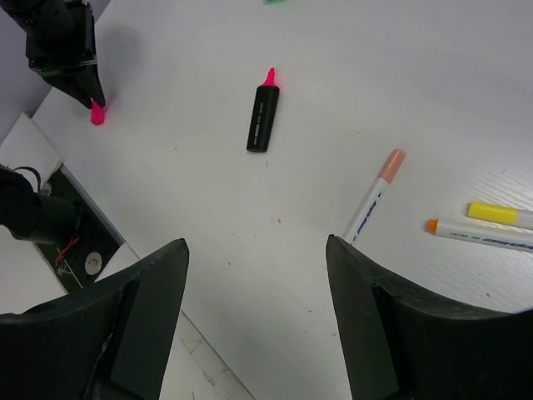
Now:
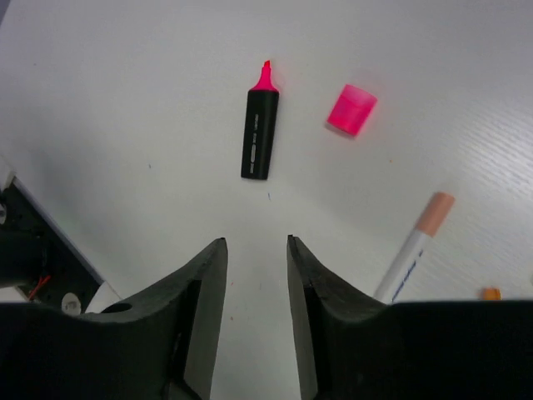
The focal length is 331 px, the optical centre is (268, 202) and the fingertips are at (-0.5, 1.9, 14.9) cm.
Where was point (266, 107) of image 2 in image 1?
[269, 97]
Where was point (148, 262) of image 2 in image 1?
[163, 223]
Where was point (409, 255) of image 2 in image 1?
[370, 196]
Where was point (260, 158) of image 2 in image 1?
[262, 135]
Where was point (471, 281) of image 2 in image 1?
[418, 214]
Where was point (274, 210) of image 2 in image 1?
[270, 174]
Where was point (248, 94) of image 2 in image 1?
[257, 89]
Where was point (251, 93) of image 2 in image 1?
[259, 88]
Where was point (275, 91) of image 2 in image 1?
[277, 88]
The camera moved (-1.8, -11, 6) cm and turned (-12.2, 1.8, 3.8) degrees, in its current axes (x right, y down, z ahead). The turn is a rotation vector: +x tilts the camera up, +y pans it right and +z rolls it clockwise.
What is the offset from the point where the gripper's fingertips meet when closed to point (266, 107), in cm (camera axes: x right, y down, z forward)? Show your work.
In image 1: (269, 97)
Lens distortion: small
Without the rotation = (269, 97) rotated by (12.2, -1.8, -3.8) degrees = (248, 13)
Parallax in y = 13 − 107 = -94 px
Pixels from centre = 13 − 202 = -189 px
Depth = (focal length × move down − pixels from centre × move ahead) / parallax = (331 × (-11) − (-189) × 6) / (-94) = (-3641 − (-1134)) / (-94) = -2507 / (-94) = 26.7 cm
Right of the camera = (x − centre x) × depth / focal length = (266 − 268) × 26.7 / 331 = -0.2 cm
Down from the camera = (y − centre y) × depth / focal length = (107 − 202) × 26.7 / 331 = -7.7 cm
From the fingertips = (right, down, depth) − fingertips = (-0.2, -7.7, 26.7) − (-0.5, 1.9, 14.9) = (0.3, -9.6, 11.8) cm
Would closing now pinch that exact spot? no
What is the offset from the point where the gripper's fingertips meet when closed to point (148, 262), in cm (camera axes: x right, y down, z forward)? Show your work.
In image 1: (163, 223)
Lens distortion: small
Without the rotation = (163, 223) rotated by (12.2, -1.8, -3.8) degrees = (150, 159)
Parallax in y = 159 − 262 = -103 px
Pixels from centre = 159 − 202 = -43 px
Depth = (focal length × move down − pixels from centre × move ahead) / parallax = (331 × (-11) − (-43) × 6) / (-103) = (-3641 − (-258)) / (-103) = -3383 / (-103) = 32.8 cm
Right of the camera = (x − centre x) × depth / focal length = (148 − 268) × 32.8 / 331 = -11.9 cm
Down from the camera = (y − centre y) × depth / focal length = (262 − 202) × 32.8 / 331 = 5.9 cm
From the fingertips = (right, down, depth) − fingertips = (-11.9, 5.9, 32.8) − (-0.5, 1.9, 14.9) = (-11.4, 4.0, 17.9) cm
Would closing now pinch that exact spot? no
